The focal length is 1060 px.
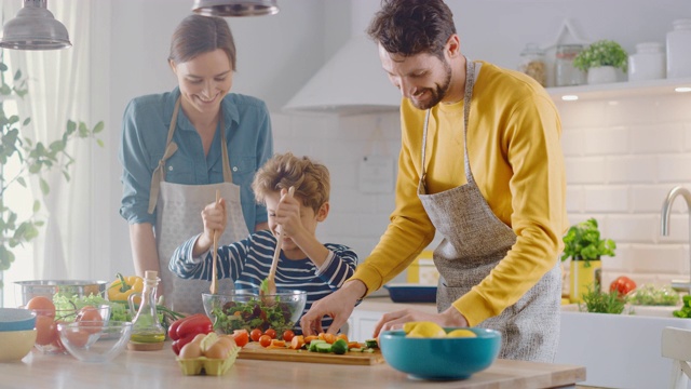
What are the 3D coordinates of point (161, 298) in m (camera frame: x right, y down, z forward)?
(-0.49, 0.28, 2.80)

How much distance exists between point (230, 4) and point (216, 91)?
2.36 feet

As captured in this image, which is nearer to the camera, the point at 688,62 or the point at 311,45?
the point at 688,62

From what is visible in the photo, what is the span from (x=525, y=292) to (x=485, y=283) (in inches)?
6.4

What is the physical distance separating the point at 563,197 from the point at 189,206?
54.4 inches

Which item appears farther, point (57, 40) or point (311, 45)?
point (311, 45)

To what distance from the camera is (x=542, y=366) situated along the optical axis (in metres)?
2.09

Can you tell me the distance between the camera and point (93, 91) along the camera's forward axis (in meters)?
4.52

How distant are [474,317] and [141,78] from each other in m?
2.75

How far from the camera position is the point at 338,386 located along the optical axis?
6.17ft

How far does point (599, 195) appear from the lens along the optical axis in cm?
440

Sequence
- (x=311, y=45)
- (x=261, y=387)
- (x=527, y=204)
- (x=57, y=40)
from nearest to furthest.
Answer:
(x=261, y=387), (x=527, y=204), (x=57, y=40), (x=311, y=45)

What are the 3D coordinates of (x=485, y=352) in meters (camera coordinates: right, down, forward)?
(0.25, 0.28, 1.91)

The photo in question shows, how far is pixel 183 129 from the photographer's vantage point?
11.3ft

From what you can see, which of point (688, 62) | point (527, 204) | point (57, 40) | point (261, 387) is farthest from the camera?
point (688, 62)

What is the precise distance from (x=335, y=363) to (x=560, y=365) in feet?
1.48

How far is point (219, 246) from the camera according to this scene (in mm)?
3309

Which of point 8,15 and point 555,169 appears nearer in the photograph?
point 555,169

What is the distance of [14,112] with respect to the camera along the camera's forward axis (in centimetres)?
432

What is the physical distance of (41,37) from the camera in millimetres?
3045

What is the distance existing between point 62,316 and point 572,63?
2546 mm

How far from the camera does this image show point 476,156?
2.66 metres

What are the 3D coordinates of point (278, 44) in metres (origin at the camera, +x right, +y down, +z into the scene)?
(-0.33, -0.74, 5.24)
